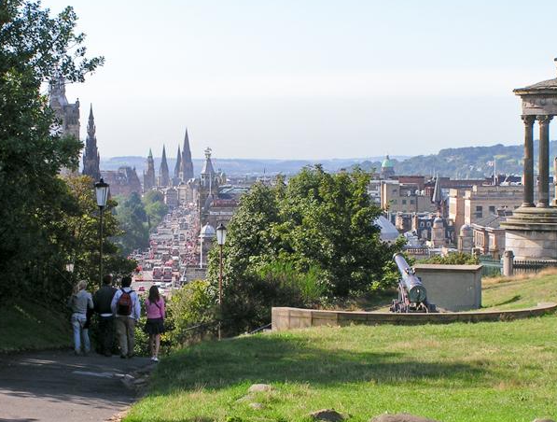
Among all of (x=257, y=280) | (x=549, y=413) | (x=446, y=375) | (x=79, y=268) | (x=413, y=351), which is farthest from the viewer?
(x=79, y=268)

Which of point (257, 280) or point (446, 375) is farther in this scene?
point (257, 280)

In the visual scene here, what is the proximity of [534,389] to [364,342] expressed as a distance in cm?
527

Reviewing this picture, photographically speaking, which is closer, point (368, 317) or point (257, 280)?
point (368, 317)

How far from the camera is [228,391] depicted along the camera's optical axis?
12.1 metres

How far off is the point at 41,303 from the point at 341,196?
15.7 meters

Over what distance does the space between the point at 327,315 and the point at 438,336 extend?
128 inches

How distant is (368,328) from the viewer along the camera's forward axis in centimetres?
1878

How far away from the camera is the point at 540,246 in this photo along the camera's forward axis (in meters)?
35.4

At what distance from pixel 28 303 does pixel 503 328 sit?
433 inches

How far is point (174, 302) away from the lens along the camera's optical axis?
5116 centimetres

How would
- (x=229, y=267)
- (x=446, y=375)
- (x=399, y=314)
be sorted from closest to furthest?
(x=446, y=375) < (x=399, y=314) < (x=229, y=267)

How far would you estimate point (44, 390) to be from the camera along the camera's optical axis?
13.2 metres

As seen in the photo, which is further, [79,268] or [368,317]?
[79,268]

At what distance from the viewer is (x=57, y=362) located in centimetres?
1640

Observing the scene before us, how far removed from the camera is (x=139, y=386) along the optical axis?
1434cm

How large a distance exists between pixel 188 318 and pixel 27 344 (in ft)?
64.2

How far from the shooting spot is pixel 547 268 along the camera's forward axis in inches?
1343

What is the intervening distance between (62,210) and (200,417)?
23.2 m

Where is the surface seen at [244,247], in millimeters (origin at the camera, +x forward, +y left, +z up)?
(45877, 1433, -1573)

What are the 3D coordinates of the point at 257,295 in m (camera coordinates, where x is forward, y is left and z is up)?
(26.51, 0.53, -2.08)

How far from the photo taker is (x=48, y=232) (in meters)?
30.5

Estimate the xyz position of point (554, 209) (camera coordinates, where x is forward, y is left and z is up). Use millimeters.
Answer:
(35707, -9182, 46)
